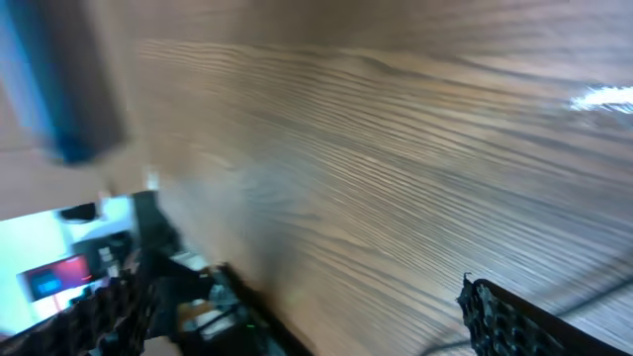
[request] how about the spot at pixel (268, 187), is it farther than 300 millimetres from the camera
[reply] Yes
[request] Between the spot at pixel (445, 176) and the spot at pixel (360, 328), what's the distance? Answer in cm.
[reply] Just about 19.5 centimetres.
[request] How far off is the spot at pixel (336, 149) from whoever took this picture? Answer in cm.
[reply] Roughly 29.4 centimetres.
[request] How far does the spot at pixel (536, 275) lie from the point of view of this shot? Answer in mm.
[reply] Looks like 188 millimetres.
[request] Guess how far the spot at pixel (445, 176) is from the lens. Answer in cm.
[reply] Its depth is about 21.9 centimetres.
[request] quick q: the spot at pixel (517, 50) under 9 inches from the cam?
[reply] Yes
